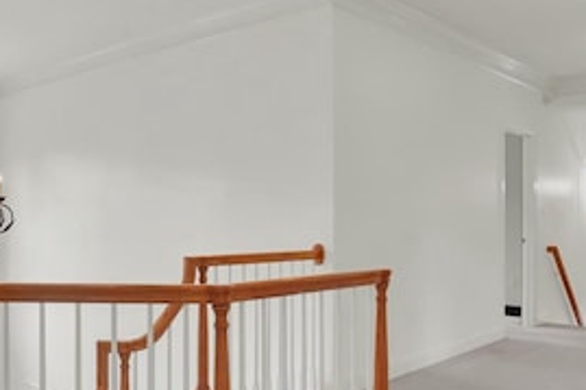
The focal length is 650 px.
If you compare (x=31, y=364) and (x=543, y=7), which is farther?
(x=31, y=364)

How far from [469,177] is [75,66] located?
381 centimetres

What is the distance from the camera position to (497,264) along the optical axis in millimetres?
6561

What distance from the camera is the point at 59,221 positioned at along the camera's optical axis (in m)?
6.44

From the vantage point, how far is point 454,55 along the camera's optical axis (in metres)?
5.89

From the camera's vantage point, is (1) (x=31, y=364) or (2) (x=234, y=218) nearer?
(2) (x=234, y=218)

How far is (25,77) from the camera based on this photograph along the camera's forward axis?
6713 millimetres

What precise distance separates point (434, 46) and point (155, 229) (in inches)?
109

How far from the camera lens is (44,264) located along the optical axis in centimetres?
662

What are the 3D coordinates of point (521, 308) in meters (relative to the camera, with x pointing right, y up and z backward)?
(2.45, -1.25, -7.65)

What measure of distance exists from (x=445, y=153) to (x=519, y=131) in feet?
5.55

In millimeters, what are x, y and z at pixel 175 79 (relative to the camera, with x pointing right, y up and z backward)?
(-997, 955, -5341)

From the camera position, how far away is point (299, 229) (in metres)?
4.56

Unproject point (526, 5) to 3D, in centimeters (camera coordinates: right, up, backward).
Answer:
(163, 136, -505)

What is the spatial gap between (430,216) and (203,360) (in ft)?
8.66

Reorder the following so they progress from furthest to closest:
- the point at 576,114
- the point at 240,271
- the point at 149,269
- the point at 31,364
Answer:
the point at 576,114
the point at 31,364
the point at 149,269
the point at 240,271

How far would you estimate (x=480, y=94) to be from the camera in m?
6.33

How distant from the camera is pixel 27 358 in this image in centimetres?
676

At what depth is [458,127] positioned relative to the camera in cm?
596

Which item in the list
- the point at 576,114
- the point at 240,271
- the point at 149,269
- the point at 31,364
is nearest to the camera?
the point at 240,271

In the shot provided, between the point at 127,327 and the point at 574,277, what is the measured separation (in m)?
5.94

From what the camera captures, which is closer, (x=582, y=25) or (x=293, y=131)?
(x=293, y=131)

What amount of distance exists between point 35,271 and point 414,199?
13.3 feet
